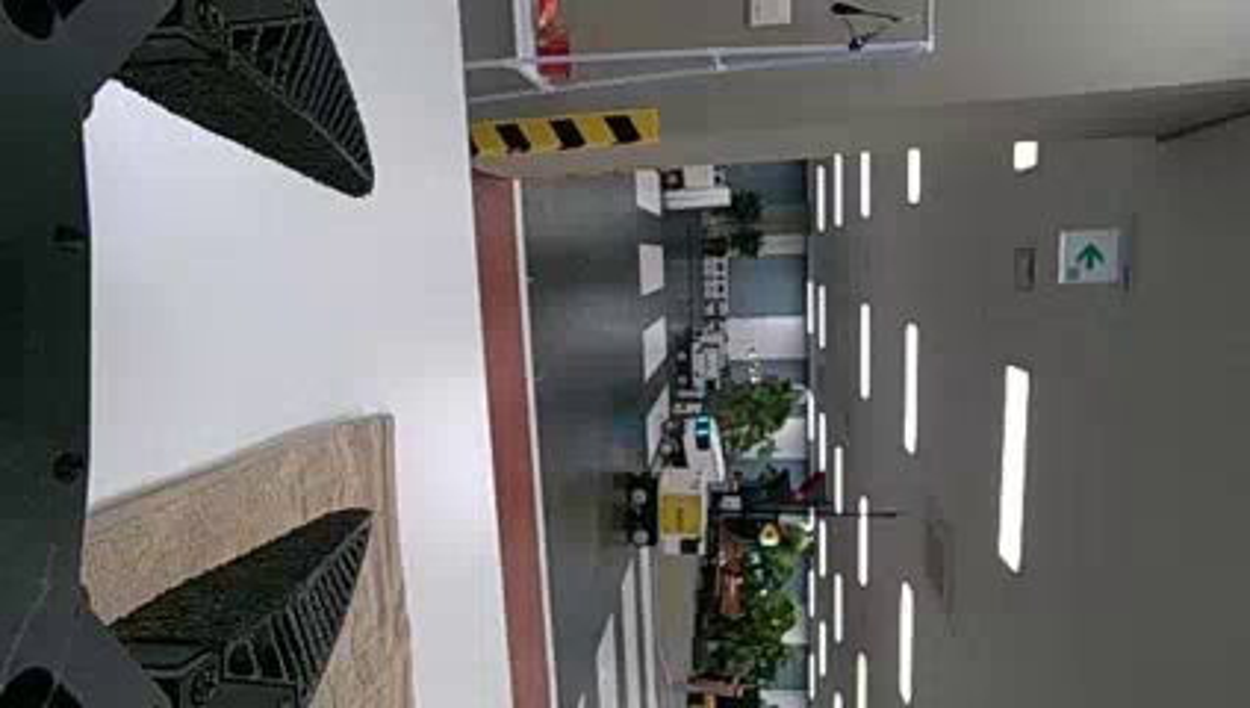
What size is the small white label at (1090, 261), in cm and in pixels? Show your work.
Actual size ≈ 21.3 cm
Opposite edges: (1090, 231), (1090, 281)
Apparent size = 281 - 231 = 50 px
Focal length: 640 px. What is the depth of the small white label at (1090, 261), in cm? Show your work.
Depth = focal length × actual size / apparent size = 640 × 21.3 / 50 = 272.6 cm
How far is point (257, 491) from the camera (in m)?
0.320
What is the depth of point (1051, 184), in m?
3.379
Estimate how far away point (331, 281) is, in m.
0.414
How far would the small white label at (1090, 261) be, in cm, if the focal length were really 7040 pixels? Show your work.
Depth = focal length × actual size / apparent size = 7040 × 21.3 / 50 = 2999.0 cm
